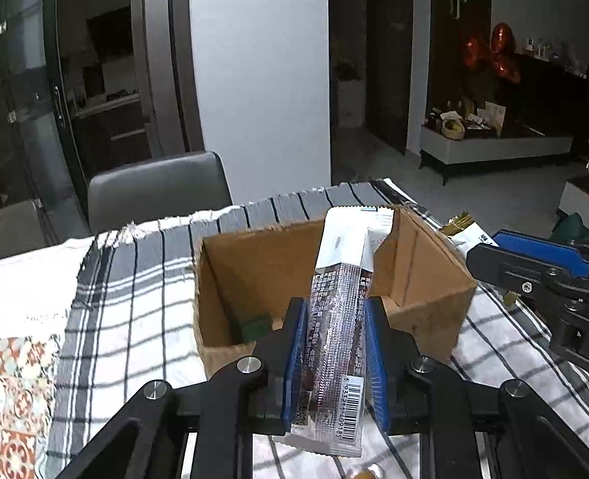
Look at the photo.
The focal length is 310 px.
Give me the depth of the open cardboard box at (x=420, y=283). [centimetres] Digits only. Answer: 33.3
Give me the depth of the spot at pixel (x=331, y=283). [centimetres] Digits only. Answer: 12.3
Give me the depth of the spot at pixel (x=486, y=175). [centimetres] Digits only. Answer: 235.8
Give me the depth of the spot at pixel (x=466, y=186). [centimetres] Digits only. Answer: 218.7
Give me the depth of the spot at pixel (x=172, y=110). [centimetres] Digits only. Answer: 130.8
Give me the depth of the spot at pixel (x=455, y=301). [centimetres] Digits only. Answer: 22.9
